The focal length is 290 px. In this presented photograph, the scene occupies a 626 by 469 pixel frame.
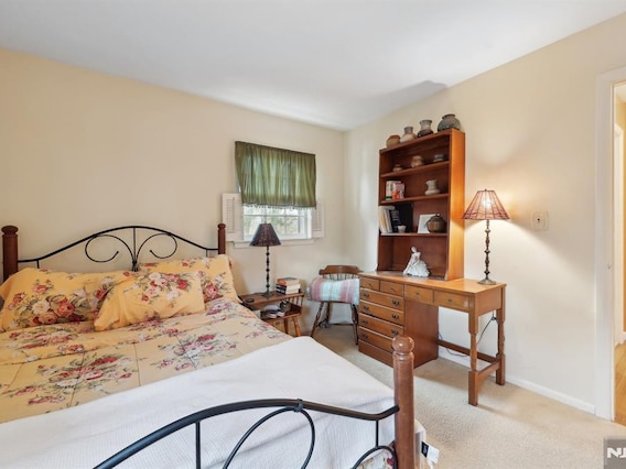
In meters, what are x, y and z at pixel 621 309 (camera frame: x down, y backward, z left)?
(0.78, -2.93, -3.18)

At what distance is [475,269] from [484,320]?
0.45 meters

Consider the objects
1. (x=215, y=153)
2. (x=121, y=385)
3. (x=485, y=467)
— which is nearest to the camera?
(x=121, y=385)

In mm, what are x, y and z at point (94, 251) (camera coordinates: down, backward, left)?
(141, -2455, 1793)

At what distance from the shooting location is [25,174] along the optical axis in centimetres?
223

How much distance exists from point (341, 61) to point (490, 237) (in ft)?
6.23

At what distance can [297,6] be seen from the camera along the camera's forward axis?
1.73 meters

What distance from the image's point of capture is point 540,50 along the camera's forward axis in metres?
2.13

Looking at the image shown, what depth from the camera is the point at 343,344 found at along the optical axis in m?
3.16

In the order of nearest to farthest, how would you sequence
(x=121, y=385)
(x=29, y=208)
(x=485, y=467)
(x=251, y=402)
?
(x=251, y=402) < (x=121, y=385) < (x=485, y=467) < (x=29, y=208)

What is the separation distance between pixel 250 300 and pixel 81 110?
2117mm

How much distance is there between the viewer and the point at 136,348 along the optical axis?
1.55 meters

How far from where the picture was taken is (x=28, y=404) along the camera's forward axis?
1.05 m

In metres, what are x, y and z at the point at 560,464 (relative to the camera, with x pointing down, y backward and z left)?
(1.20, -1.50, -1.30)

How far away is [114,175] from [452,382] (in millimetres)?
3290

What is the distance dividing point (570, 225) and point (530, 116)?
877 mm

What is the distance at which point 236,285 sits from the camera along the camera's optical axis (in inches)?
123

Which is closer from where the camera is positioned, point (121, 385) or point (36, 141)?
point (121, 385)

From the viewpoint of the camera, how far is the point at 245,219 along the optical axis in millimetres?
3225

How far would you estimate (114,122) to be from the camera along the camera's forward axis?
2527 mm

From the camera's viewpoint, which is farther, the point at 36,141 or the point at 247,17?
the point at 36,141

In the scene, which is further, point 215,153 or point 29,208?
point 215,153

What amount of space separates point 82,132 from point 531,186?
3574 millimetres
